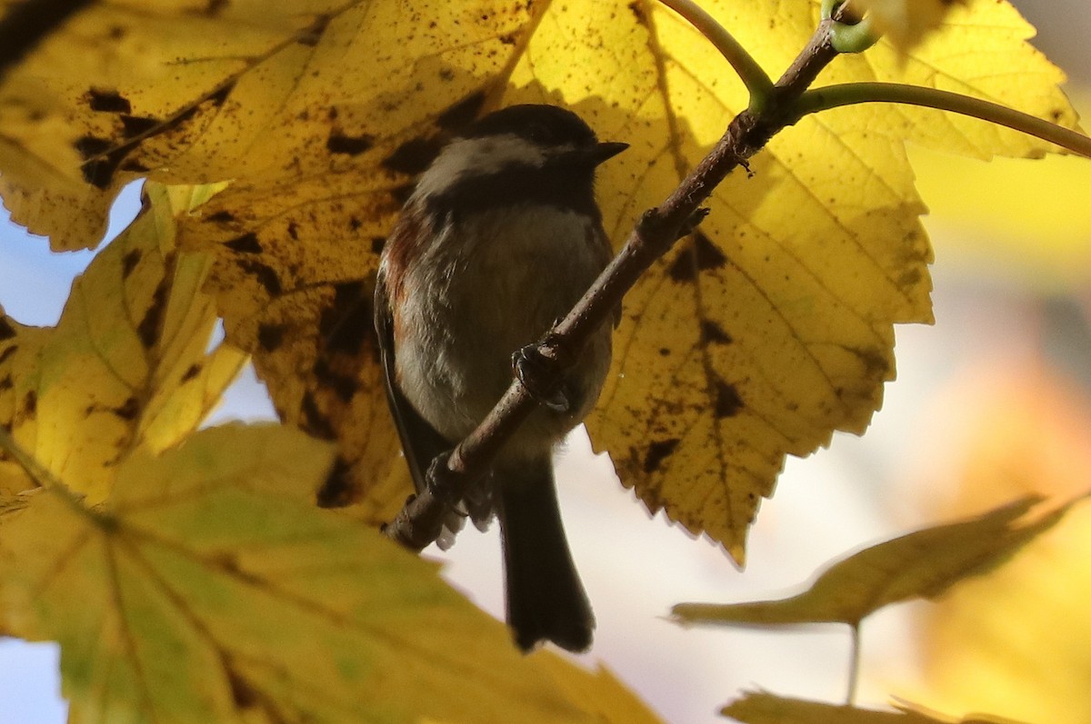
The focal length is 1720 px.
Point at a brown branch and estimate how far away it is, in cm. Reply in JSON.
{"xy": [607, 295], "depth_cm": 35.0}
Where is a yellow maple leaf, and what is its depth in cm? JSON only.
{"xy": [890, 571], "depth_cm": 34.4}
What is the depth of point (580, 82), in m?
0.399
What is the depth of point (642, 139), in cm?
40.3
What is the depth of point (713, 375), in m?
0.406
